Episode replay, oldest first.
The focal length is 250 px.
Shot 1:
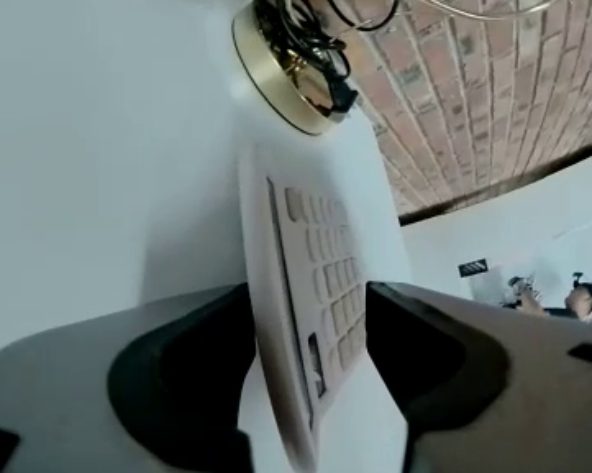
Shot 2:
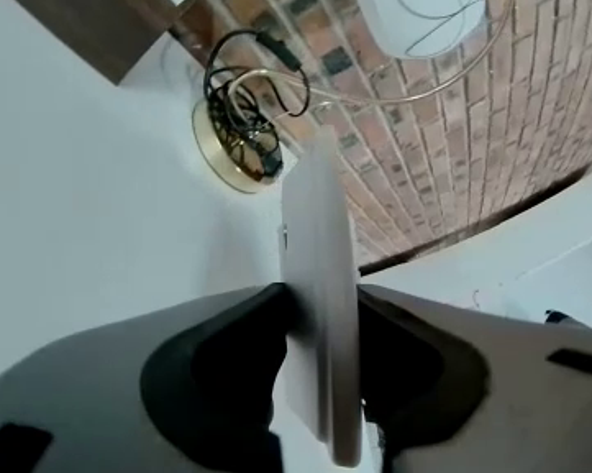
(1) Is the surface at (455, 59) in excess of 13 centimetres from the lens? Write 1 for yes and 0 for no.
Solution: 1
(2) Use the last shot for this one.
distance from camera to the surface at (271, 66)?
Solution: roughly 30.4 centimetres
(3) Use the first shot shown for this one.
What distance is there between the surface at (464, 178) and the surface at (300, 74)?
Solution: roughly 92.3 centimetres
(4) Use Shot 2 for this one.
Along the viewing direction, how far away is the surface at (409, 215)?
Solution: roughly 85.1 centimetres
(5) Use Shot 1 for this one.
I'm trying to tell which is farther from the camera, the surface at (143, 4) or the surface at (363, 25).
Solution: the surface at (363, 25)
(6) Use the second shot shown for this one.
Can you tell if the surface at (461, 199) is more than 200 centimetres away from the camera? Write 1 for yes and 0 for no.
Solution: 0
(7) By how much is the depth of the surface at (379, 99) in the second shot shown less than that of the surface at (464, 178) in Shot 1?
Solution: 44.2 centimetres
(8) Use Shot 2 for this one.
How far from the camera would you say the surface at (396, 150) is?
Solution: roughly 51.4 centimetres
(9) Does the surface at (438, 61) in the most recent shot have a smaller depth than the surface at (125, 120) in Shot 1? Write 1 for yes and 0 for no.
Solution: 0
